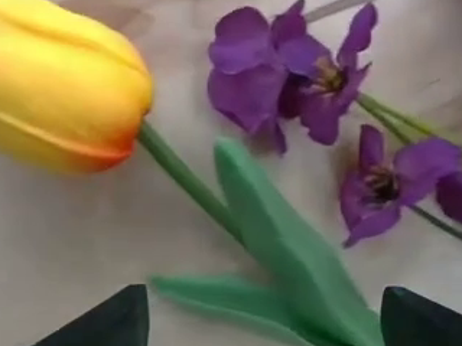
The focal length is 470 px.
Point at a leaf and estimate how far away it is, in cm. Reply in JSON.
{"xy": [289, 248], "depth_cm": 11.8}
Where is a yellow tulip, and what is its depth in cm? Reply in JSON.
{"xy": [23, 74], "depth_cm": 7.5}
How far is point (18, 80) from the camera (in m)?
0.07
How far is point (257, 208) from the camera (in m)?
0.11
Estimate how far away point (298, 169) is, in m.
0.12
